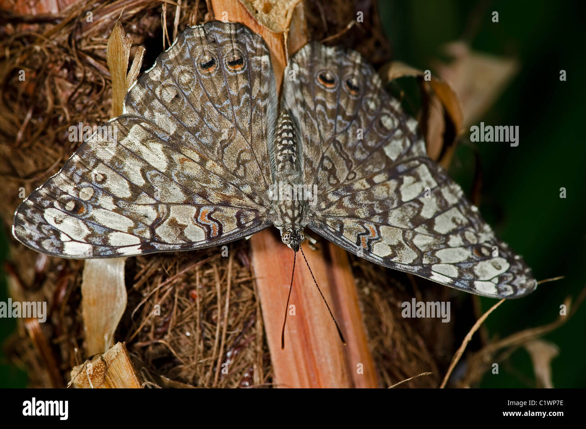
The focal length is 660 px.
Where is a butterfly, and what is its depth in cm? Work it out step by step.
Position in the image: (265, 169)
Endpoints: (79, 148), (529, 268)
Size in the image = sqrt((529 - 79)**2 + (268 - 148)**2) = 466 px
Actual size ~ 5.9 cm
Distance = focal length * actual size / size in the image = 660 * 5.9 / 466 = 8.4 cm
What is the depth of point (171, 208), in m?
0.081
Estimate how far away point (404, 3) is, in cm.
11.8
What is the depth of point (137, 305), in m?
0.084
